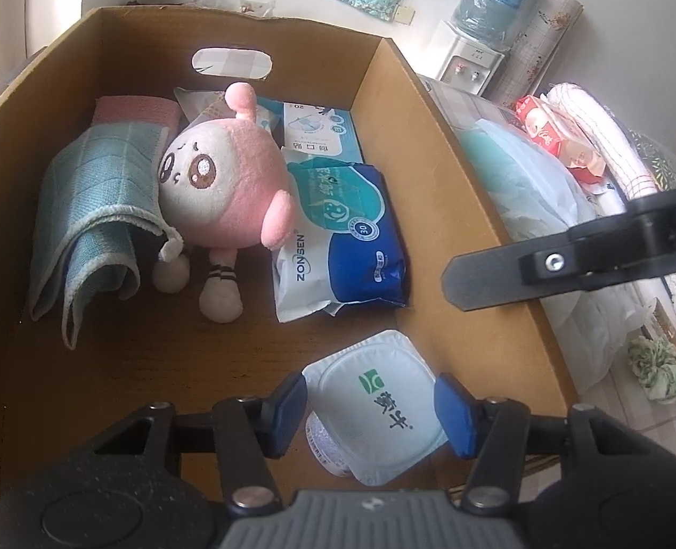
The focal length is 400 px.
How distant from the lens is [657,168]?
0.53 meters

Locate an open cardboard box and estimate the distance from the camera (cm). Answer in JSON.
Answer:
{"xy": [448, 149], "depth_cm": 23.0}

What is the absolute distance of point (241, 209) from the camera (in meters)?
0.23

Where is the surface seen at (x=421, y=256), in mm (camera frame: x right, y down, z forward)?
(53, -12, 248)

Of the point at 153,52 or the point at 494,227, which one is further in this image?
the point at 153,52

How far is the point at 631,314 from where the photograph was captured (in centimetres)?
25.9

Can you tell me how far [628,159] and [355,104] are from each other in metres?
0.47

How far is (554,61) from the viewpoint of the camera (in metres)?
1.62

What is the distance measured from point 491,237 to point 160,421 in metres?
0.17

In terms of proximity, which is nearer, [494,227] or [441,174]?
[494,227]

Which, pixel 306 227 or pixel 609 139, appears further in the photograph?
pixel 609 139

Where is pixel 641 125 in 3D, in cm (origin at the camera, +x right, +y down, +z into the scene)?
(193.6, -99.8, 189.7)

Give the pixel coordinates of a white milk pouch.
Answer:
(373, 404)

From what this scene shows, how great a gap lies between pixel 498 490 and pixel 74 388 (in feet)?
0.71

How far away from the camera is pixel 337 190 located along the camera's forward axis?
11.04 inches

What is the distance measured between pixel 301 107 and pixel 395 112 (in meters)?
0.13

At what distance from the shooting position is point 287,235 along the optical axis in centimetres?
23.4

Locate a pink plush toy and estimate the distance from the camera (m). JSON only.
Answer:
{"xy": [224, 181], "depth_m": 0.224}

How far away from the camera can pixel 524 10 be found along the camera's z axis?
4.608 ft

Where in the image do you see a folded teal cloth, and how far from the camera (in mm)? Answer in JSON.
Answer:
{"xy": [91, 213], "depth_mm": 180}

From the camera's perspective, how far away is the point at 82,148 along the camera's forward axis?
0.22 m
